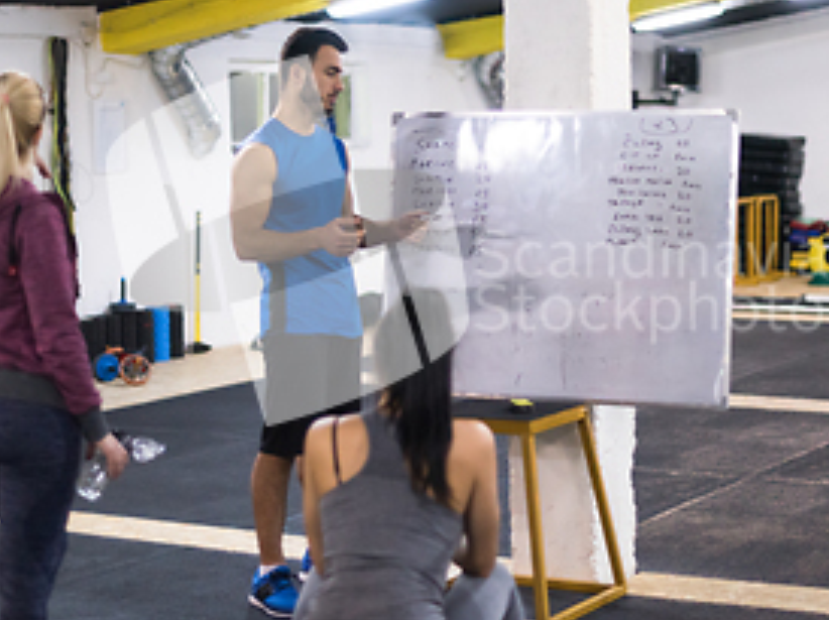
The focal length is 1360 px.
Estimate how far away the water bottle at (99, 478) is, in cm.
286.4
